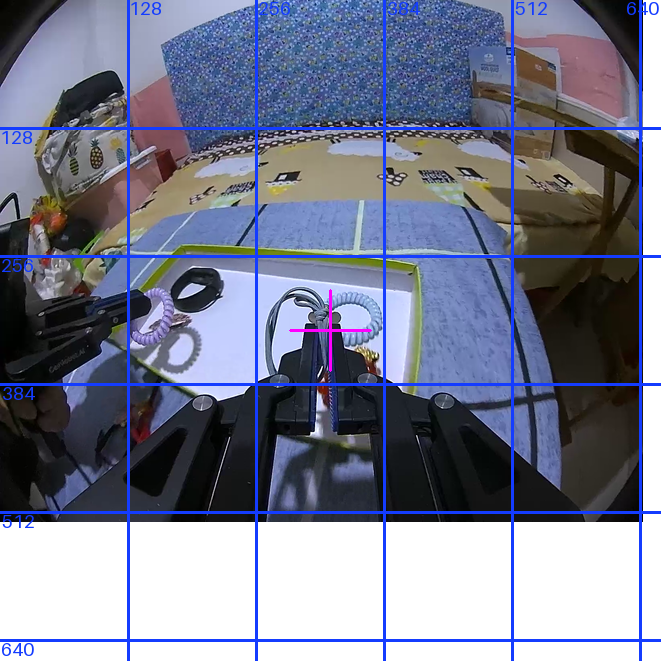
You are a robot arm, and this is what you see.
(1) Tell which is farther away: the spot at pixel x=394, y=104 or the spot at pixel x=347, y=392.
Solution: the spot at pixel x=394, y=104
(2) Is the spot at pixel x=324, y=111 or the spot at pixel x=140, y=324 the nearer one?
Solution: the spot at pixel x=140, y=324
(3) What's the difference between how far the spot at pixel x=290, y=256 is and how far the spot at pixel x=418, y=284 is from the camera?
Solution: 5.6 cm
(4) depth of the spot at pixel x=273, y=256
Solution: 25.0 cm
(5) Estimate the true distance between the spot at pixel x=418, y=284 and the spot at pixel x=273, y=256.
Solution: 14.4 cm
